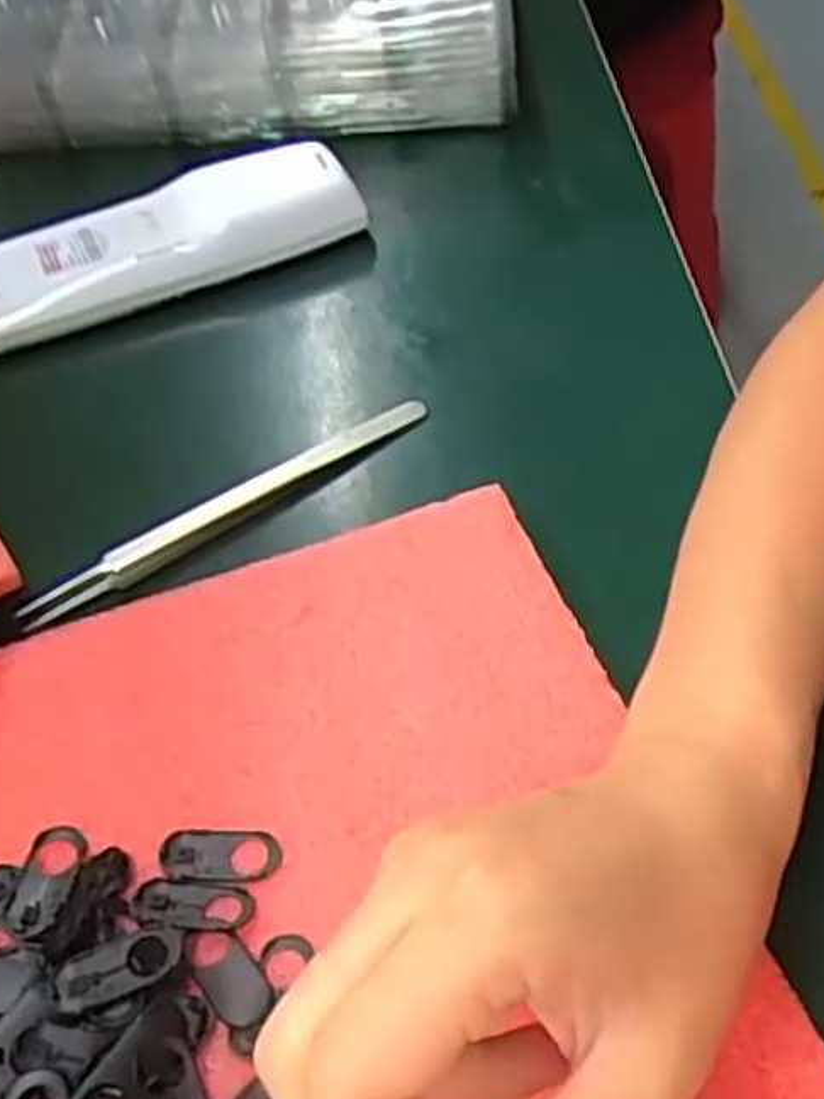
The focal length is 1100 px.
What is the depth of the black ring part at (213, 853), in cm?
29.7
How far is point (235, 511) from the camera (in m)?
0.37
